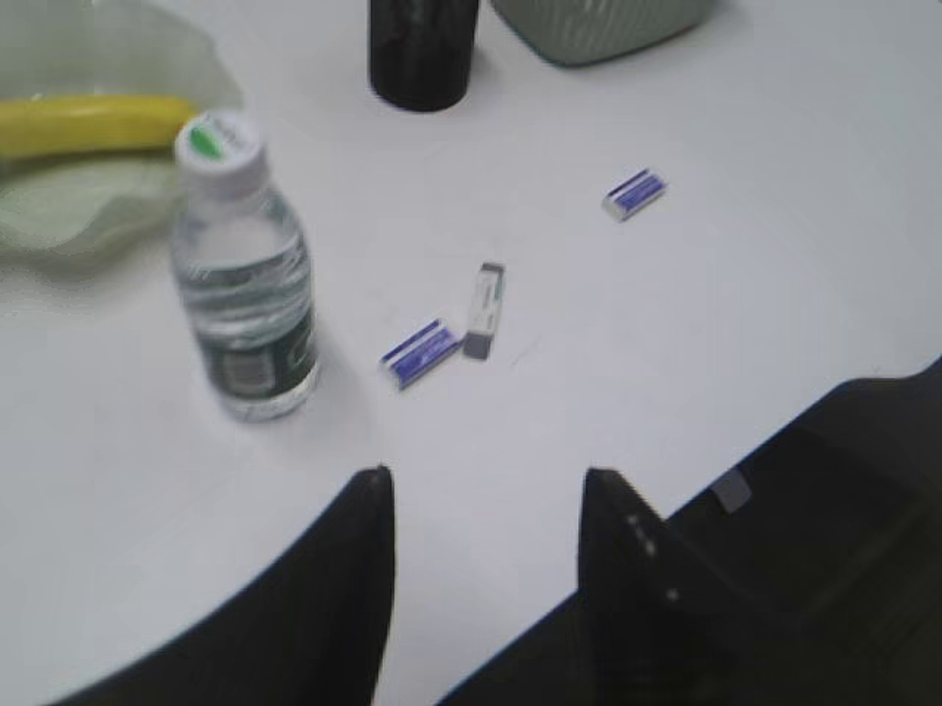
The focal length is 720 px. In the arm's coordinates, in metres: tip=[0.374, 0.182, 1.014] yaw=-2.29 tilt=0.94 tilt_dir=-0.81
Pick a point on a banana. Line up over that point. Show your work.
Banana: at (61, 124)
Where the gripper would land: (407, 699)
Gap right in the picture: about -0.229 m
Gap up in the picture: about 0.306 m
Picture right, in the arm's axes = (cos(yaw), sin(yaw)) = (cos(-2.29), sin(-2.29)) = (-0.659, -0.752)
Picture up, in the arm's axes = (-sin(yaw), cos(yaw)) = (0.752, -0.659)
Move = gap right * picture right + gap up * picture up = -0.229 * (-0.659, -0.752) + 0.306 * (0.752, -0.659) = (0.381, -0.029) m
Goal = tip + move = (0.374, 0.182) + (0.381, -0.029) = (0.755, 0.153) m
Distance to move = sqrt(0.381^2 + (-0.029)^2) = 0.382 m
Lined up before moving (within 0.02 m)? 0.382 >= 0.02, so no
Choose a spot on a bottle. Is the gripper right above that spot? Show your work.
Bottle: at (237, 246)
Where the gripper would land: (407, 699)
Gap right in the picture: about -0.082 m
Gap up in the picture: about 0.147 m
Picture right, in the arm's axes = (cos(yaw), sin(yaw)) = (cos(-2.29), sin(-2.29)) = (-0.659, -0.752)
Picture up, in the arm's axes = (-sin(yaw), cos(yaw)) = (0.752, -0.659)
Move = gap right * picture right + gap up * picture up = -0.082 * (-0.659, -0.752) + 0.147 * (0.752, -0.659) = (0.165, -0.035) m
Goal = tip + move = (0.374, 0.182) + (0.165, -0.035) = (0.539, 0.147) m
Distance to move = sqrt(0.165^2 + (-0.035)^2) = 0.169 m
Lined up (within 0.02 m)? 0.169 >= 0.02, so no
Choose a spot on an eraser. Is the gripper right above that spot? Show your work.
Eraser: at (645, 187)
Where the gripper would land: (407, 699)
Gap right in the picture: about 0.148 m
Gap up in the picture: about 0.323 m
Picture right, in the arm's axes = (cos(yaw), sin(yaw)) = (cos(-2.29), sin(-2.29)) = (-0.659, -0.752)
Picture up, in the arm's axes = (-sin(yaw), cos(yaw)) = (0.752, -0.659)
Move = gap right * picture right + gap up * picture up = 0.148 * (-0.659, -0.752) + 0.323 * (0.752, -0.659) = (0.145, -0.324) m
Goal = tip + move = (0.374, 0.182) + (0.145, -0.324) = (0.519, -0.142) m
Distance to move = sqrt(0.145^2 + (-0.324)^2) = 0.355 m
Lined up (within 0.02 m)? 0.355 >= 0.02, so no
